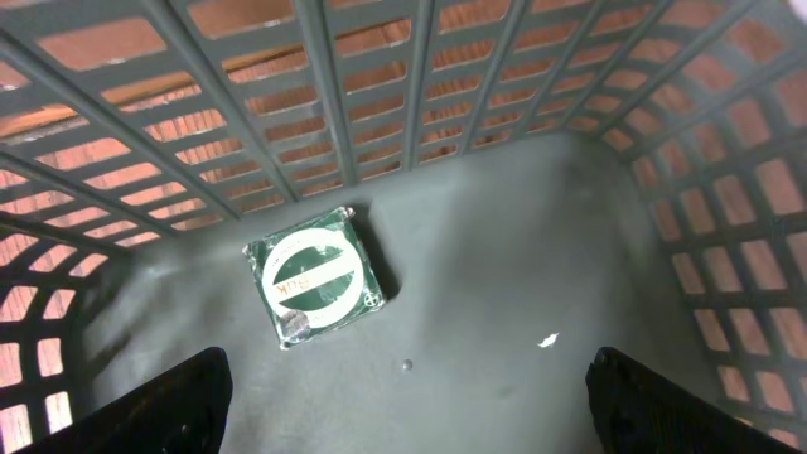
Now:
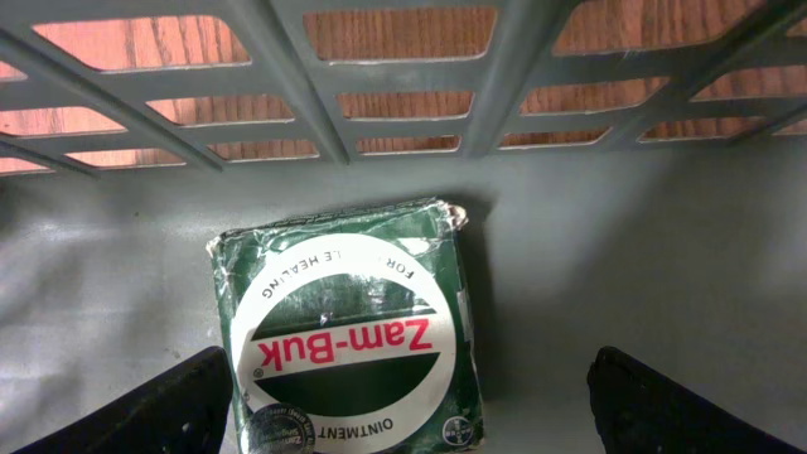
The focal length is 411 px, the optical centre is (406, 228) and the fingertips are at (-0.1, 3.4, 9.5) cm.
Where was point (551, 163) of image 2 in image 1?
[390, 181]
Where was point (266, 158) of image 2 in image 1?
[259, 207]
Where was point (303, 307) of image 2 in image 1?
[292, 266]
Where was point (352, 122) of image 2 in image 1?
[296, 182]
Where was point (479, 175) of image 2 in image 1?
[359, 194]
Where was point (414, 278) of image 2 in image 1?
[336, 240]
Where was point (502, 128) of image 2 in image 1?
[355, 170]
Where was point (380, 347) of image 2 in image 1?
[329, 274]
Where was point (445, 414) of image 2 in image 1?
[364, 294]
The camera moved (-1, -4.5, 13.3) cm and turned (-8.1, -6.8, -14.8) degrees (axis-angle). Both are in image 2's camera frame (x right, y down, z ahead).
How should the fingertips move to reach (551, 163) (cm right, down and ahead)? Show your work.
Same point in image 1: (390, 181)
Lens distortion: small
Corrected for the turn = (390, 181) rotated by (8.1, 6.8, 14.8) degrees = (459, 125)
Shift in x = 459 - 551 = -92 px
Pixels from centre = 459 - 406 = 53 px
Depth = (focal length * move right - pixels from centre * move ahead) / shift = (411 * (-1) - 53 * 13.3) / (-92) = (-411 - 704.9) / (-92) = -1115.9 / (-92) = 12.1 cm
Right of the camera = (x - centre x) * depth / focal length = (551 - 406) * 12.1 / 411 = 4.3 cm
Down from the camera = (y - centre y) * depth / focal length = (163 - 228) * 12.1 / 411 = -1.9 cm
Offset = (right, down, depth) - fingertips = (4.3, -1.9, 12.1) - (-0.1, 3.4, 9.5) = (4.4, -5.3, 2.6) cm
Between the fingers? no
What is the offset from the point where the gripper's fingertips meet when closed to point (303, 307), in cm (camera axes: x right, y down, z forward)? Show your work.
Same point in image 1: (292, 266)
Lens distortion: small
Corrected for the turn = (292, 266) rotated by (8.1, 6.8, 14.8) degrees = (344, 185)
Shift in y = 185 - 307 = -122 px
Pixels from centre = 185 - 228 = -43 px
Depth = (focal length * move down - pixels from centre * move ahead) / shift = (411 * (-4.5) - (-43) * 13.3) / (-122) = (-1849.5 - (-571.9)) / (-122) = -1277.6 / (-122) = 10.5 cm
Right of the camera = (x - centre x) * depth / focal length = (303 - 406) * 10.5 / 411 = -2.6 cm
Down from the camera = (y - centre y) * depth / focal length = (307 - 228) * 10.5 / 411 = 2.0 cm
Offset = (right, down, depth) - fingertips = (-2.6, 2.0, 10.5) - (-0.1, 3.4, 9.5) = (-2.5, -1.4, 1.0) cm
Between the fingers? maybe
